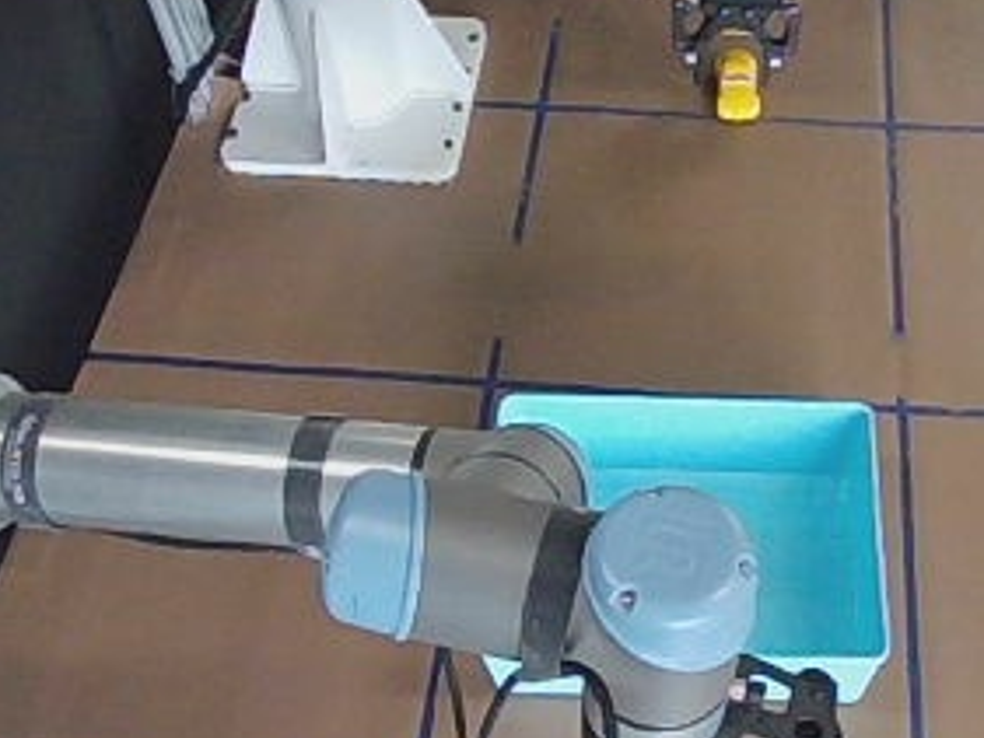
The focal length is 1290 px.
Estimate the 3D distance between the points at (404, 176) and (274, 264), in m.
0.172
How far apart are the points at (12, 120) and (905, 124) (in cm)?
93.7
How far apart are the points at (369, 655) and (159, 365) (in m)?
0.394
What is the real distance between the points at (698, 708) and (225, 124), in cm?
109.1
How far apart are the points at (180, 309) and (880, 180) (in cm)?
74.9
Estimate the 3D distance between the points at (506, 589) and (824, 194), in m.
0.932
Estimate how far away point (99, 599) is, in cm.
112.0
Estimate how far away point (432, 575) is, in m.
0.568
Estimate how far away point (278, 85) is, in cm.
146.7
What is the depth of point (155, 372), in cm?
126.1
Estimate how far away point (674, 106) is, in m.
1.485
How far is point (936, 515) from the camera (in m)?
1.170
